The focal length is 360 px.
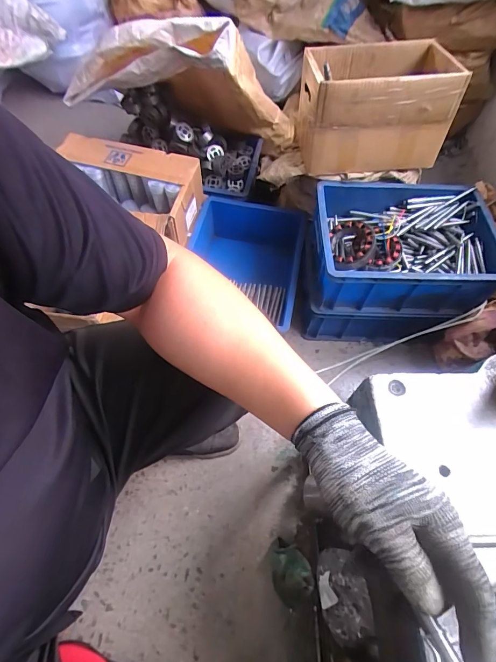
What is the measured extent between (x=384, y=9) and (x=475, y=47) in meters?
0.326

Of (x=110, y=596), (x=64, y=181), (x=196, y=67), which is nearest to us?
(x=64, y=181)

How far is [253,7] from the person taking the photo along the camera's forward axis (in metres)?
1.128

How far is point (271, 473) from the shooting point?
0.809 meters

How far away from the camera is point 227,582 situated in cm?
70.6

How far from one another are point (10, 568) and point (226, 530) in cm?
55.0

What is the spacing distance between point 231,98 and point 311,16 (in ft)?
1.753

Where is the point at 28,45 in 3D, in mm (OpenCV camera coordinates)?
(-733, -955, 1198)

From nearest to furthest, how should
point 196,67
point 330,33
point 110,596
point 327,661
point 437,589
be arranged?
point 437,589
point 327,661
point 110,596
point 196,67
point 330,33

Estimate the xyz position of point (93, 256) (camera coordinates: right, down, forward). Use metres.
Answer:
(-0.127, -0.061, 0.295)

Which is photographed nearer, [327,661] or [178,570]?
[327,661]

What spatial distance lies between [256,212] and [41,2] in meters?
1.021

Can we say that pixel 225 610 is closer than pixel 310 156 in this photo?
Yes

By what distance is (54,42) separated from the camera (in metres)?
1.225

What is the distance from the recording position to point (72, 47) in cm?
126.4

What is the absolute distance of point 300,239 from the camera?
1.004m

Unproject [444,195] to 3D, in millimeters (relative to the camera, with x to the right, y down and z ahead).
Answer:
(493, -339, 898)

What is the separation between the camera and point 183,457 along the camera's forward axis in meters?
0.818

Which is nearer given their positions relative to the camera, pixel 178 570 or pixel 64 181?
pixel 64 181

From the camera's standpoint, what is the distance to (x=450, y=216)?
890mm

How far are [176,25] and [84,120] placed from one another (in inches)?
39.45

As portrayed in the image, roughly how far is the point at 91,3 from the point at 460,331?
159.4 cm

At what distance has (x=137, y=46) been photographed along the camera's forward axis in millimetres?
797
